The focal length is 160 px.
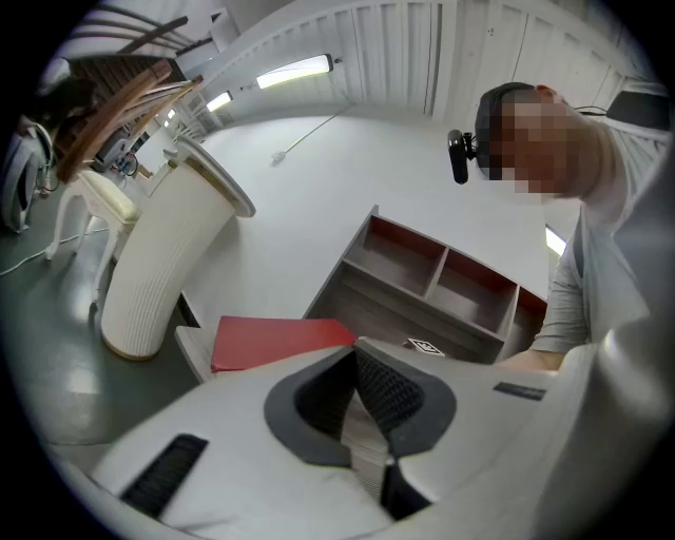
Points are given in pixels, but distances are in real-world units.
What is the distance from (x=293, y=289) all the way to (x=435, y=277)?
0.53 m

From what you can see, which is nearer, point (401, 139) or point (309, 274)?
point (309, 274)

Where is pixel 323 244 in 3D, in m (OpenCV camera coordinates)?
(-0.087, -0.103, 0.694)

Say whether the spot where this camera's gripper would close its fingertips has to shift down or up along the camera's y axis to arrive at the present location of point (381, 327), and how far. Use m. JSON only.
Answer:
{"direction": "down", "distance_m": 0.159}

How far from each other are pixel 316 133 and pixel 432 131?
37.42 inches

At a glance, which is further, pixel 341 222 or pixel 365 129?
pixel 365 129

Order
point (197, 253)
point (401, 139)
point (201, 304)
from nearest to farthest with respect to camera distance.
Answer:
1. point (197, 253)
2. point (201, 304)
3. point (401, 139)

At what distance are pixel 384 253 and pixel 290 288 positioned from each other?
40.9 centimetres

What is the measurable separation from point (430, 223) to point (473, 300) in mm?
380

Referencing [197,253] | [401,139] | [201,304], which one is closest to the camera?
[197,253]

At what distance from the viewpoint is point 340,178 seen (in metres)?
0.83

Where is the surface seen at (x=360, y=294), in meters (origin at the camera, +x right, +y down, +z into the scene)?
(0.064, 0.102, 0.581)

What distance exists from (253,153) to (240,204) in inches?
43.42

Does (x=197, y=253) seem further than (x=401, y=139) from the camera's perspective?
No

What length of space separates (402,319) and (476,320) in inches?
11.71

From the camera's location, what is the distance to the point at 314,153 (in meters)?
0.96

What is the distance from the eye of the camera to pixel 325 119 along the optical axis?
117.2 centimetres

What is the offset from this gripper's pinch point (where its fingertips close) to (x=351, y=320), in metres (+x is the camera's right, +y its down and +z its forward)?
(0.024, 0.137, 0.444)

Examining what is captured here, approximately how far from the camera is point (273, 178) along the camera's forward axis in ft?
3.02

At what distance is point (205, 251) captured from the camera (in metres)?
0.79

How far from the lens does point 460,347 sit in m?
0.46

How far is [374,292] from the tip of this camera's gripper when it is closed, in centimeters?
47.8

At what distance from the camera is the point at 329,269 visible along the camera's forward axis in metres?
0.65

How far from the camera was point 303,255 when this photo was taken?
27.05 inches

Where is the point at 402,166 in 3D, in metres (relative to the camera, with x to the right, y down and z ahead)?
(0.351, -0.600, 0.817)

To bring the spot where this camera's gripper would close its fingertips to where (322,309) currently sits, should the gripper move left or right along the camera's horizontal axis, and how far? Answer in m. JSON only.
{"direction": "left", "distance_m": 0.085}

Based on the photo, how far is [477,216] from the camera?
648 millimetres
